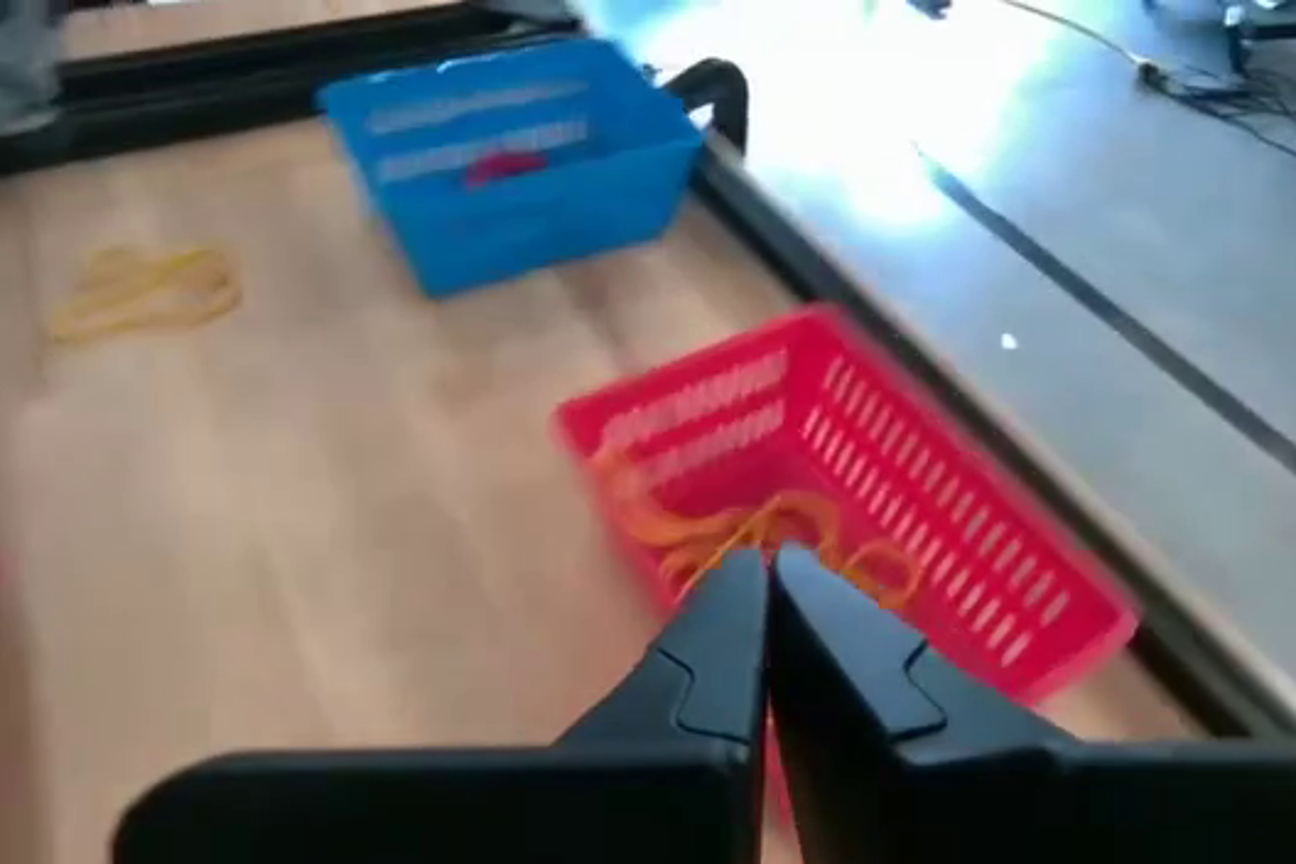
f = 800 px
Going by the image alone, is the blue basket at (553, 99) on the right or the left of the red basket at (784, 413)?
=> left
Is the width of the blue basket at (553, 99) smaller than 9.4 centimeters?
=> No.
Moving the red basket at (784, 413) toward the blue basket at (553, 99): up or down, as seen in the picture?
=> up
